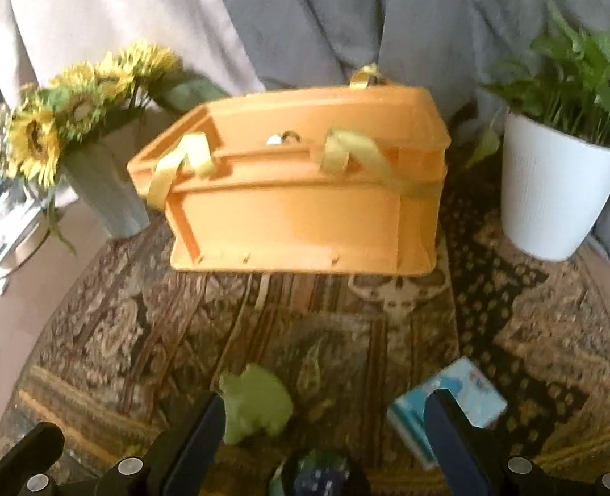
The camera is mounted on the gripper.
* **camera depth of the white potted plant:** 26.8 cm
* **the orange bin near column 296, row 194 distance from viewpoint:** 30.8 cm
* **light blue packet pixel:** column 477, row 396
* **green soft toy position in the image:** column 259, row 402
